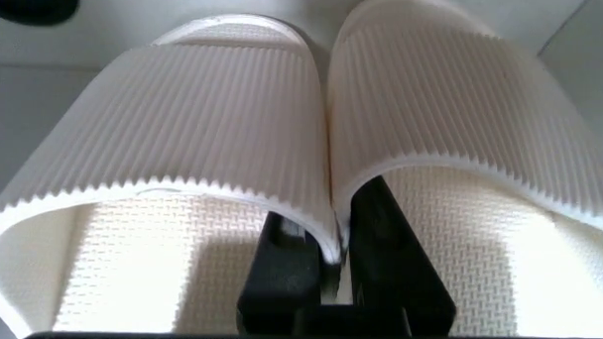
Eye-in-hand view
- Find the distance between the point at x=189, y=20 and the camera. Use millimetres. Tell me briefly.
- Depth: 168 millimetres.
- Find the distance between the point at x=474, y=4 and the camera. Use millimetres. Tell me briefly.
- Depth: 159 millimetres.
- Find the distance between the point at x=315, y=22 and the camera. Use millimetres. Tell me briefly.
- Depth: 172 millimetres.
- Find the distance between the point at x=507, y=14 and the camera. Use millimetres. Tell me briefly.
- Depth: 163 millimetres.
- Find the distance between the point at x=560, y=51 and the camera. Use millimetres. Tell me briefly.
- Depth: 168 millimetres.
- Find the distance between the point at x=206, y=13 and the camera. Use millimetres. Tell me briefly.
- Depth: 166 millimetres.
